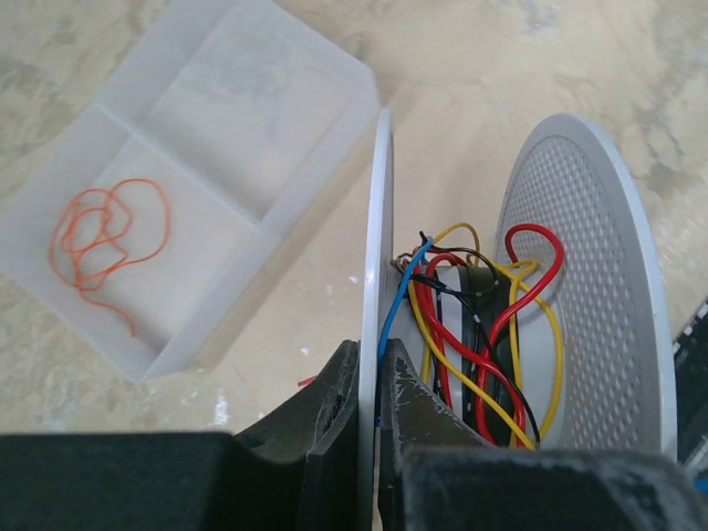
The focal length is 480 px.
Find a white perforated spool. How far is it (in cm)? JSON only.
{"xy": [571, 193], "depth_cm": 14.7}
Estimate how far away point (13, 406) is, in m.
0.41
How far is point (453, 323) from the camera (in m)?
0.15
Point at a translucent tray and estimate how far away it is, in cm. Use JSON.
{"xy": [232, 111], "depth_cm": 41.3}
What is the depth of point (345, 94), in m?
0.41
